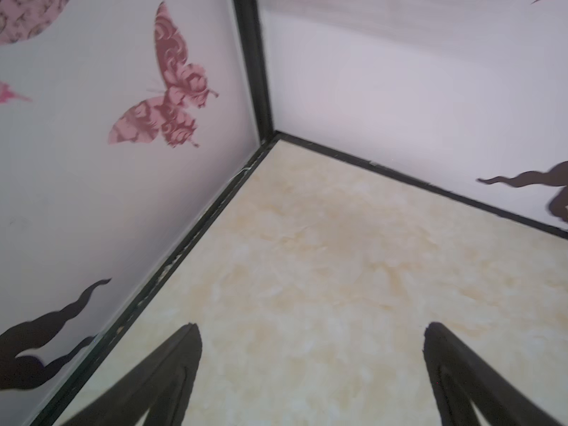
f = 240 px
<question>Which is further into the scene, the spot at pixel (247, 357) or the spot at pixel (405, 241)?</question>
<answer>The more distant is the spot at pixel (405, 241).</answer>
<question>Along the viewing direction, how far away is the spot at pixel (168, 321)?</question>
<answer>That's 35.3 cm.</answer>
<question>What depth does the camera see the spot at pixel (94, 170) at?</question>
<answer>Depth: 31.4 cm.</answer>
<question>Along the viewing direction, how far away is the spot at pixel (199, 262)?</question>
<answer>Looks like 39.8 cm.</answer>
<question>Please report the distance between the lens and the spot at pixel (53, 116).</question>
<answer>The camera is 26.3 cm from the spot at pixel (53, 116).</answer>
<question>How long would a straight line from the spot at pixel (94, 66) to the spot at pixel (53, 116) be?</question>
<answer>Straight line: 6.4 cm.</answer>
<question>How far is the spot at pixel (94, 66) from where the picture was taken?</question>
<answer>Roughly 27.4 cm.</answer>
